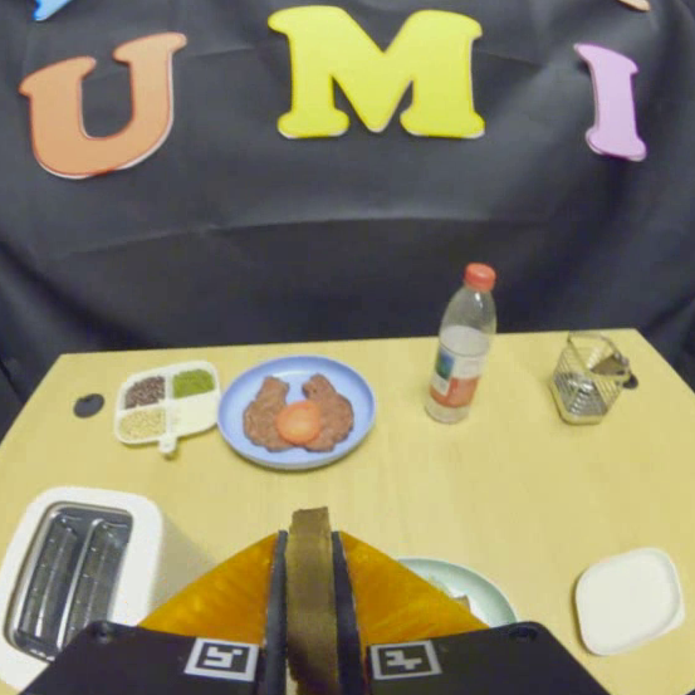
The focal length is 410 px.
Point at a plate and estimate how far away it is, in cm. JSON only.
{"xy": [293, 368], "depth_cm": 59.0}
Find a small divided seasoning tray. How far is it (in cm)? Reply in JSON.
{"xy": [165, 412], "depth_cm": 51.9}
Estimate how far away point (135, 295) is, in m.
0.705
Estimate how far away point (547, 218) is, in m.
0.649
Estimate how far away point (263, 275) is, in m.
0.714
